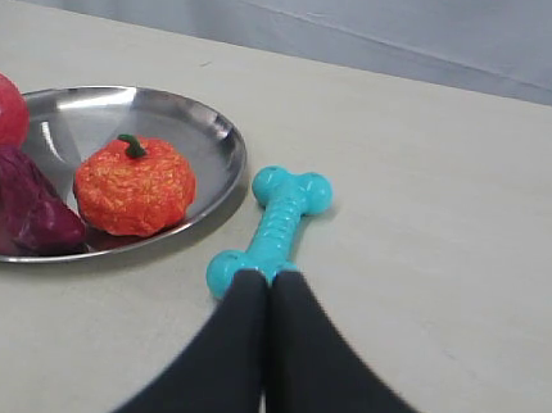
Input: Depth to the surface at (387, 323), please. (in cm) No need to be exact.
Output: 38 cm
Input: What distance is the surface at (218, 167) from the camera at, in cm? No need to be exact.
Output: 51 cm
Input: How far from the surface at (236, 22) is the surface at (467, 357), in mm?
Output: 933 mm
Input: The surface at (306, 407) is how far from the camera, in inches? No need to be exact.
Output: 3 in
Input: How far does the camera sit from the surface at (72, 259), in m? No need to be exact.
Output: 0.39 m
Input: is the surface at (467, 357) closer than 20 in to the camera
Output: Yep
